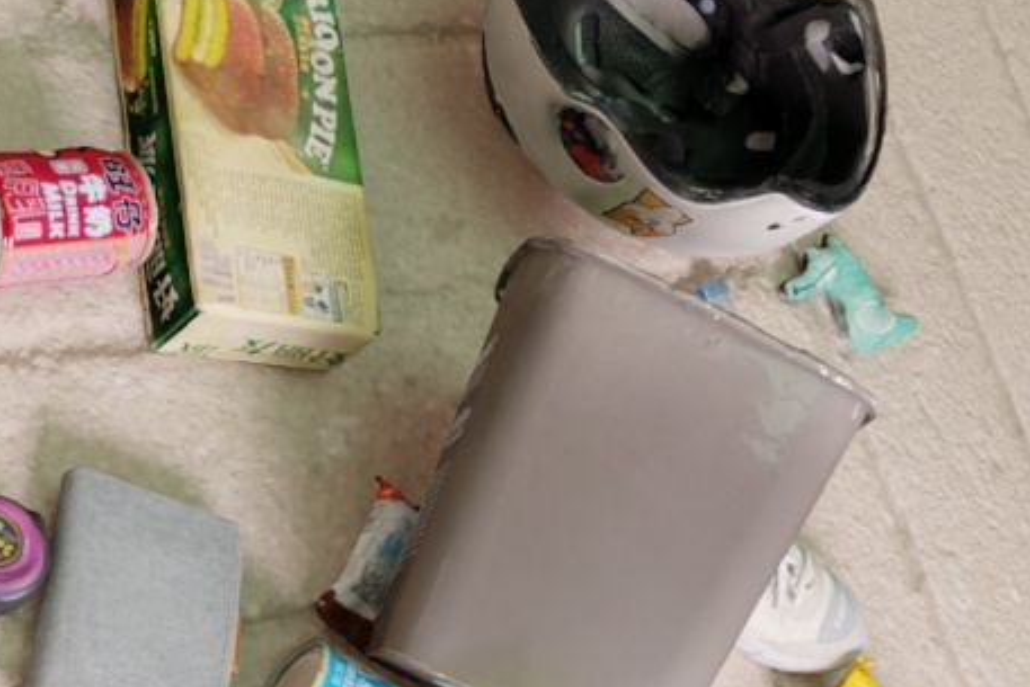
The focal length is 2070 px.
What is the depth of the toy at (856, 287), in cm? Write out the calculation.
Edges: (807, 248), (896, 344)
Physical size ≈ 9.0 cm
Size in the image = √((896 − 807)² + (344 − 248)²) = 131 px
Distance = focal length × physical size ÷ size in the image = 2070 × 9.0 ÷ 131 = 142.2 cm
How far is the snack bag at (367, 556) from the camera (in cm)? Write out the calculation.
Edges: (405, 494), (335, 635)
Physical size ≈ 8.5 cm
Size in the image = √((405 − 335)² + (635 − 494)²) = 157 px
Distance = focal length × physical size ÷ size in the image = 2070 × 8.5 ÷ 157 = 112.1 cm
